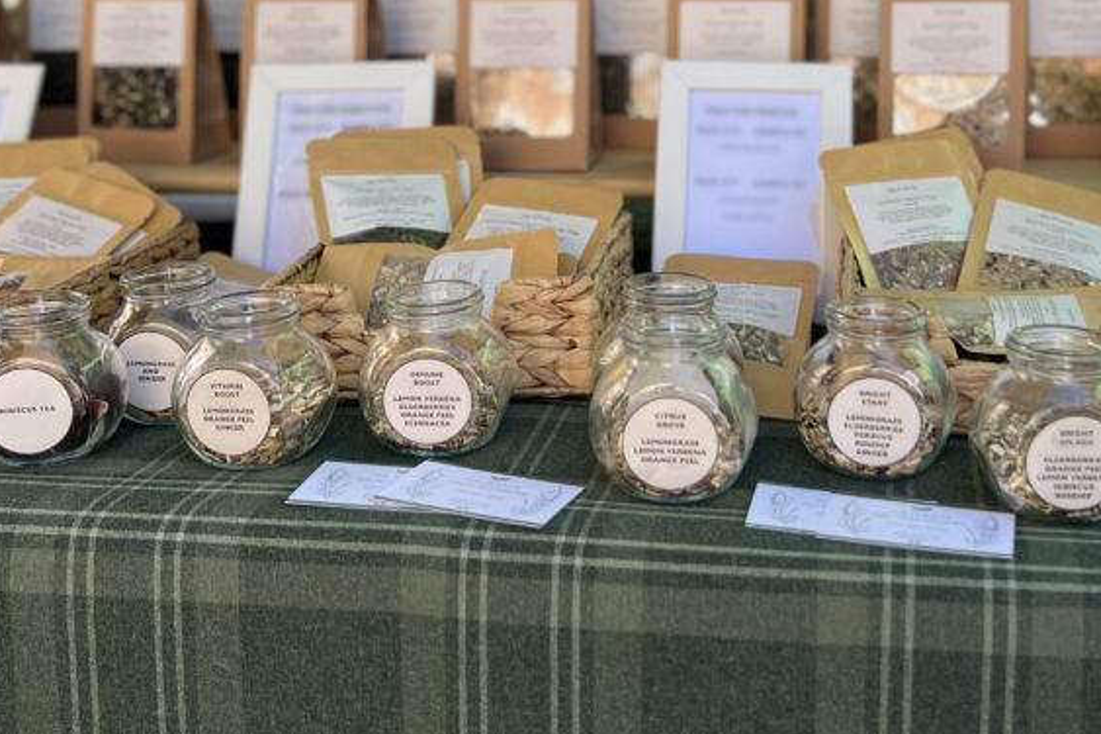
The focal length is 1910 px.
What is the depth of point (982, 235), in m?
1.39
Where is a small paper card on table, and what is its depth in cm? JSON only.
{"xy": [882, 521], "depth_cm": 116.2}
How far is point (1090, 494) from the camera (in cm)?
115.6
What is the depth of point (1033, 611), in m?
1.09
